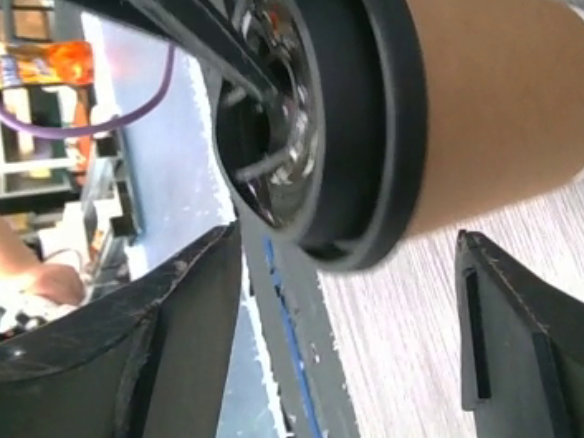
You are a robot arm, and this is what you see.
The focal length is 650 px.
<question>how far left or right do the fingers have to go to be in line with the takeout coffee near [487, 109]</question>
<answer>0.034 meters to the right.</answer>
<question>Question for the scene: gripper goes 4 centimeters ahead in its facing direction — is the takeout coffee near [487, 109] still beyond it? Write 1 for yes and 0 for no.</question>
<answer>0</answer>
